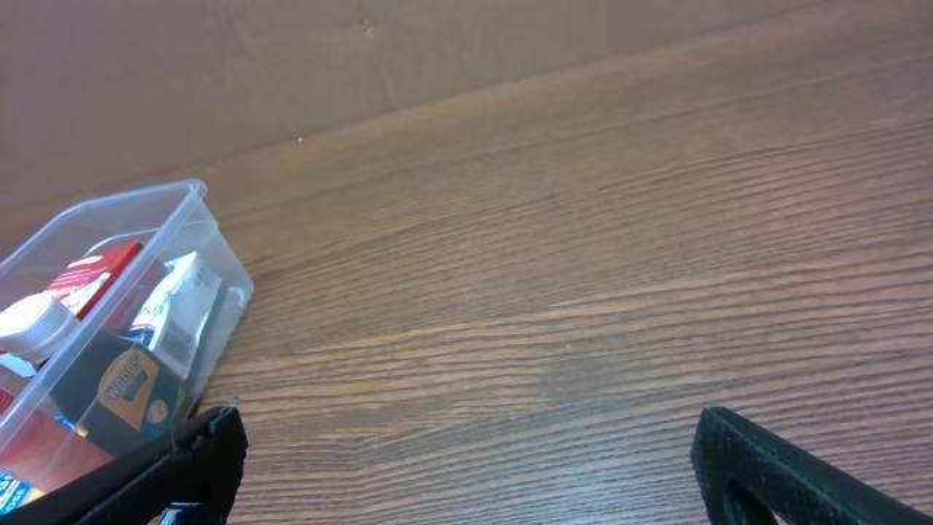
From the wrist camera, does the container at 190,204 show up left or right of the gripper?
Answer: Left
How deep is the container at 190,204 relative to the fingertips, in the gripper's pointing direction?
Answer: 9 inches
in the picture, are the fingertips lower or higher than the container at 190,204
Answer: Lower
